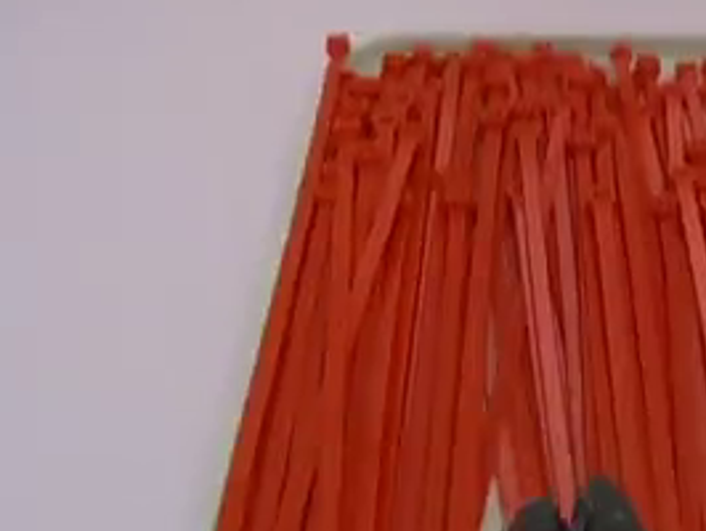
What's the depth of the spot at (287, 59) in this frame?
455mm
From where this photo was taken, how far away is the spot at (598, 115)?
392mm
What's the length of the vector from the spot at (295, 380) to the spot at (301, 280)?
41mm
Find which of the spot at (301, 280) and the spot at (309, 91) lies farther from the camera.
The spot at (309, 91)
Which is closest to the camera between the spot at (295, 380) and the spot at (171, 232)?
The spot at (295, 380)
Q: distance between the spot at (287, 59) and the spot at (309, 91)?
30mm
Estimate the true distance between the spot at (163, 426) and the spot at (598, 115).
194mm
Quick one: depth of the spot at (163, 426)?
316mm
